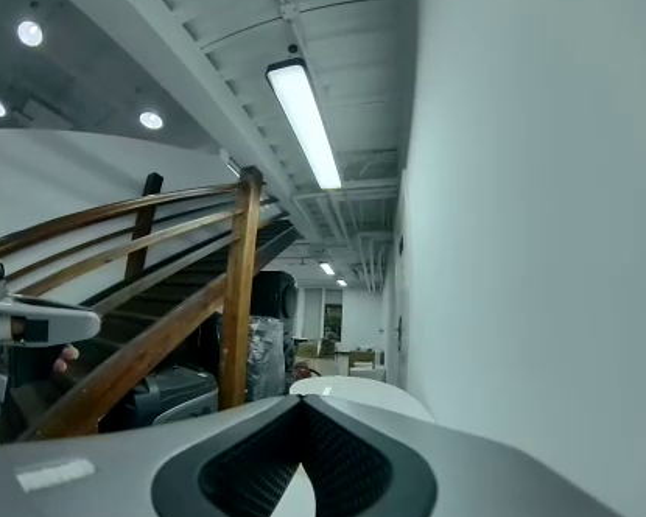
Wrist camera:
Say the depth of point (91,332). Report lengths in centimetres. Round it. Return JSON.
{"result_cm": 15}
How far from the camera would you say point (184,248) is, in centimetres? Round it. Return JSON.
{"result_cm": 272}
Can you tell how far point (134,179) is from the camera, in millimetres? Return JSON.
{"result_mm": 2140}
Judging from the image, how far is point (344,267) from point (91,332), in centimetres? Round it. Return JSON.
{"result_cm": 415}
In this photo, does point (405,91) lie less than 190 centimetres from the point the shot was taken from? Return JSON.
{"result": true}
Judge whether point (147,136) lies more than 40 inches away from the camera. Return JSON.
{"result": true}
